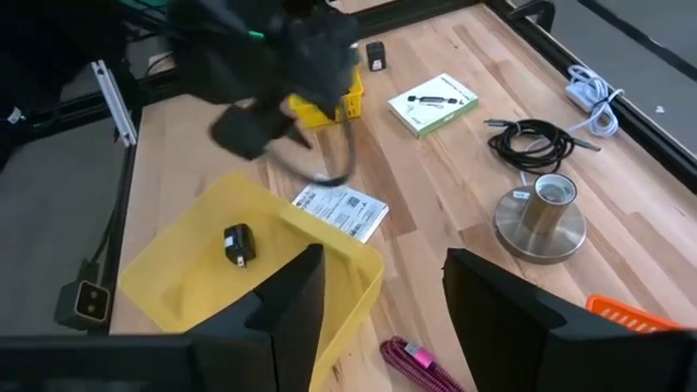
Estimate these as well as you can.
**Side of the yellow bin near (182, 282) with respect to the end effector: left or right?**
left

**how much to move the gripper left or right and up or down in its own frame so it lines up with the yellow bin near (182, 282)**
left 23.8 centimeters, down 20.9 centimeters

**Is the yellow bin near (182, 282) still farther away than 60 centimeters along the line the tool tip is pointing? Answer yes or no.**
no

